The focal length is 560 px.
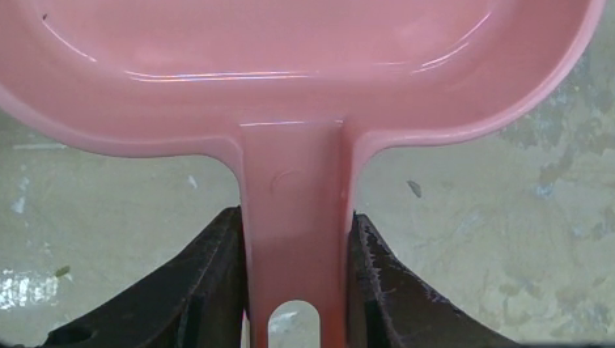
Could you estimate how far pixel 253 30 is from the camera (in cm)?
14.0

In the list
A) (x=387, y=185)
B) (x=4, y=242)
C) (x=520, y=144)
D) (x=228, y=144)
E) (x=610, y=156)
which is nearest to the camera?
(x=228, y=144)

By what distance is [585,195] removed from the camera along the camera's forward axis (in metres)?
0.431

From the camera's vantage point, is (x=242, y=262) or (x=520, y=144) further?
(x=520, y=144)

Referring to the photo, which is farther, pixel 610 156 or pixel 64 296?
pixel 610 156

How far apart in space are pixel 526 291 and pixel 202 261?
37.1 centimetres

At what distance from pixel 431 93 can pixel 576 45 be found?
35mm

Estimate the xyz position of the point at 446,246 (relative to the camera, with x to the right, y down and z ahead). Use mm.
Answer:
(97, 50, 392)

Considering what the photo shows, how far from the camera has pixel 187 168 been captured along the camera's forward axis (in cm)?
32.6

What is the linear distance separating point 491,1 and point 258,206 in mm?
78

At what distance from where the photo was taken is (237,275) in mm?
117

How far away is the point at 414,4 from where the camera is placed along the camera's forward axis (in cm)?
13.9

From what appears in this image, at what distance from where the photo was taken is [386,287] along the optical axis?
9.4cm

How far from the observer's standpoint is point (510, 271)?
41.4cm

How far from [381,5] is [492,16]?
0.029m

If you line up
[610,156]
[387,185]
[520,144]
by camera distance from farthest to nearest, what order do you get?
[610,156], [520,144], [387,185]

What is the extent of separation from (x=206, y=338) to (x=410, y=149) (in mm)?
302

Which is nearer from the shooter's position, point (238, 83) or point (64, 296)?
point (238, 83)

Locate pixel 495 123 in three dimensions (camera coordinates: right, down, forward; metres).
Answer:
(0.042, -0.011, 0.123)

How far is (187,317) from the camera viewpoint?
3.24 inches

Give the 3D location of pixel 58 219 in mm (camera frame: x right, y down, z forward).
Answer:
(-132, 24, 306)

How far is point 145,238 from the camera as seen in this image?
0.322 m

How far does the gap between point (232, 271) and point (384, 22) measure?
0.239 feet
